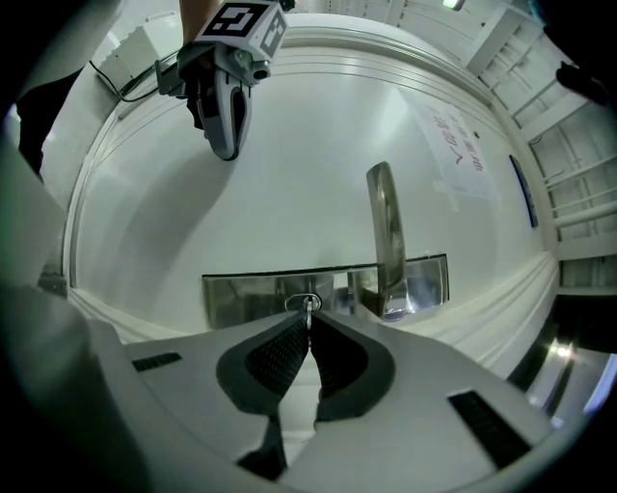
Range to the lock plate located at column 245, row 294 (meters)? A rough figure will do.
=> 0.15 m
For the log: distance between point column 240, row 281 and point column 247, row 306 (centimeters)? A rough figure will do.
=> 3 cm
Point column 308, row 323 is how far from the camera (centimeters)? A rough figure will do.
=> 10 cm
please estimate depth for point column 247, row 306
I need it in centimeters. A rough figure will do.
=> 15 cm
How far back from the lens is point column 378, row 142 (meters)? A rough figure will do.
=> 0.19 m
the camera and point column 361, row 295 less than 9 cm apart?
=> no
